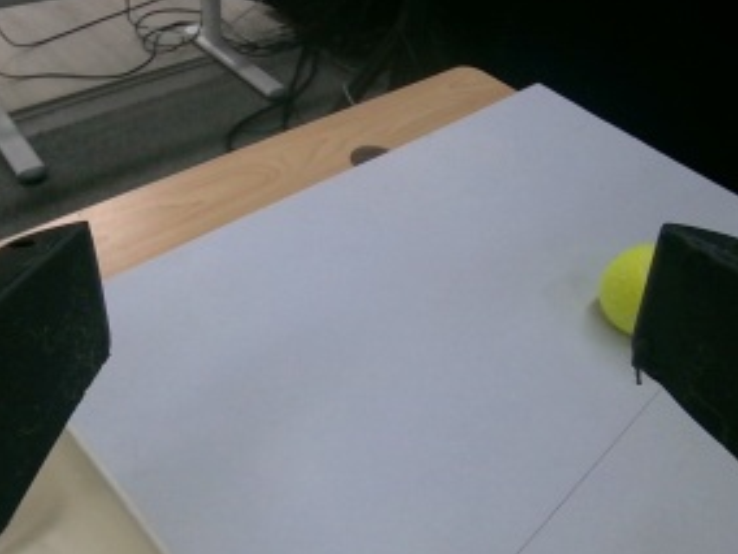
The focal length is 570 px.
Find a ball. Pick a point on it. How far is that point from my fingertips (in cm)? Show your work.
Where the fingertips would meet: at (359, 269), depth ≈ 10.8 cm
Ball: at (622, 287), depth ≈ 38.4 cm
Ahead = object depth − fingertip depth = 38.4 − 10.8 = 27.6 cm
Right of the fingertips ≈ 19.2 cm
Down from the fingertips ≈ 0.0 cm
Total distance = √(ahead² + right² + down²) = √(27.6² + 19.2² + 0.0²) = 33.6 cm
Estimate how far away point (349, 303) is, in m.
0.40
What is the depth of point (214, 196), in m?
0.49
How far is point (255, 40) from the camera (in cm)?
206.6
